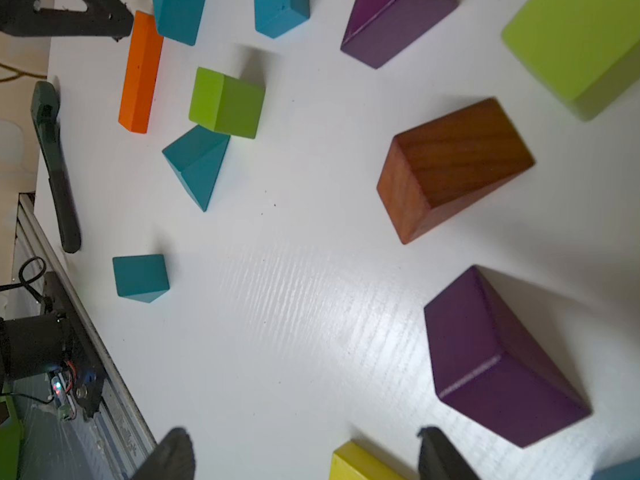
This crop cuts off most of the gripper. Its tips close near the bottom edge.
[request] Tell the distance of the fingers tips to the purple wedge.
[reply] 7 cm
